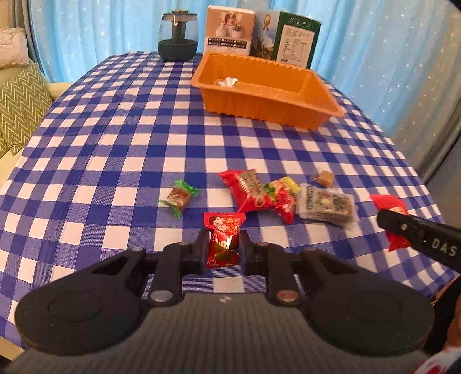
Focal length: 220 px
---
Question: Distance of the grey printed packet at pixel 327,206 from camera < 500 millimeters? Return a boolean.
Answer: True

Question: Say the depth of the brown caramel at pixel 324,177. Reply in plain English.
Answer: Its depth is about 285 millimeters.

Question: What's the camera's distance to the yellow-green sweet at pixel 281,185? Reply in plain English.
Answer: I'd estimate 260 millimeters.

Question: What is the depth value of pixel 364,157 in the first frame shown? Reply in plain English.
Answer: It's roughly 356 millimeters from the lens.

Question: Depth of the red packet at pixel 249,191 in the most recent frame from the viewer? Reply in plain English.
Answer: Somewhere near 226 millimeters.

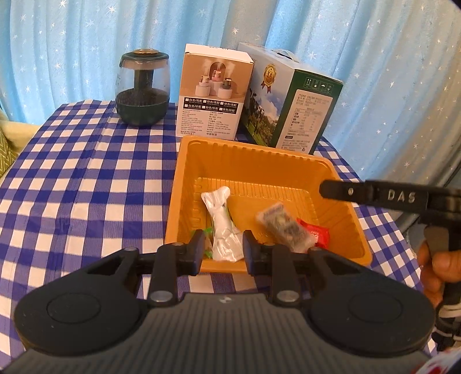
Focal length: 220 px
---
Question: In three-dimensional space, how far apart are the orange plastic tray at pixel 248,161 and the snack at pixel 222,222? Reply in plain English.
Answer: The distance is about 121 millimeters.

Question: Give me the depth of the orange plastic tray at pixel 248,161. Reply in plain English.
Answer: I'd estimate 356 millimeters.

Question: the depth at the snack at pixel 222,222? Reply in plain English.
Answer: 286 millimeters from the camera.

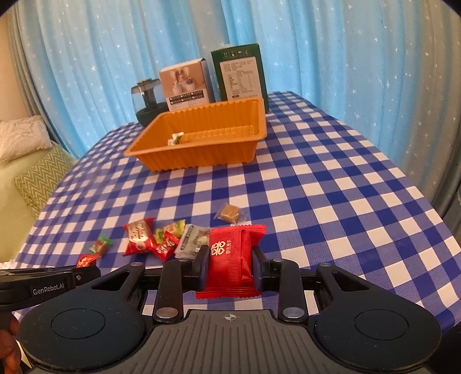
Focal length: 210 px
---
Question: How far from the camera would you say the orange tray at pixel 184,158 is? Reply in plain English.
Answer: The depth is 392 millimeters.

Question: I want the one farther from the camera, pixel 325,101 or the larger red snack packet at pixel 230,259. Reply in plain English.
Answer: Probably pixel 325,101.

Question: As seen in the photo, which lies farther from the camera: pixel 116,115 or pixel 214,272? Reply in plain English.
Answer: Pixel 116,115 is more distant.

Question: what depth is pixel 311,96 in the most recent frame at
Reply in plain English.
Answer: About 812 millimeters.

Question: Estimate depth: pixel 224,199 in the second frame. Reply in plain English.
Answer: Roughly 307 millimeters.

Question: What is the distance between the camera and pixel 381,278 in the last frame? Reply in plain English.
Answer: It's roughly 178 millimeters from the lens.

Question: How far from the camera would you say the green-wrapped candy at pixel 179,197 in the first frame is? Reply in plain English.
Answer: 229 millimeters or so.

